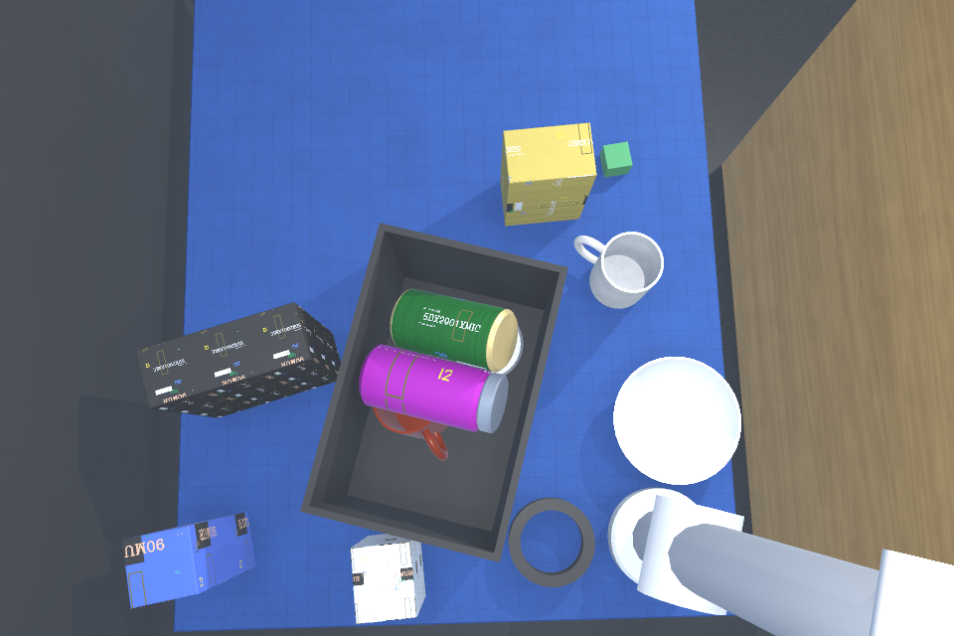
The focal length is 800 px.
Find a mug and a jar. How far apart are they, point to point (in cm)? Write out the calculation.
Mug: at (623, 267), depth ≈ 104.3 cm
Jar: at (433, 389), depth ≈ 81.9 cm
Difference in the image plane ≈ 27.1 cm
Depth difference = 104.3 − 81.9 = 22.4 cm
Straight-line distance = √(difference in the image plane² + depth difference²) = √(27.1² + 22.4²) = 35.2 cm
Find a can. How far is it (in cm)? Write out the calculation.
Location: (454, 329)
Edges: (391, 313), (514, 344)
Apparent size = √((514 − 391)² + (344 − 313)²) = 127 px
Real size ≈ 13.2 cm
Distance from the camera = focal length × real size / apparent size = 800 × 13.2 / 127 = 83.1 cm
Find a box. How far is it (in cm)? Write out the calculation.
Location: (187, 558)
Edges: (181, 526), (196, 593)
Apparent size = √((196 − 181)² + (593 − 526)²) = 69 px
Real size ≈ 6.6 cm
Distance from the camera = focal length × real size / apparent size = 800 × 6.6 / 69 = 76.5 cm
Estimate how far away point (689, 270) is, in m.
1.046
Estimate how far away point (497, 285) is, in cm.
95.8
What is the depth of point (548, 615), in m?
0.975
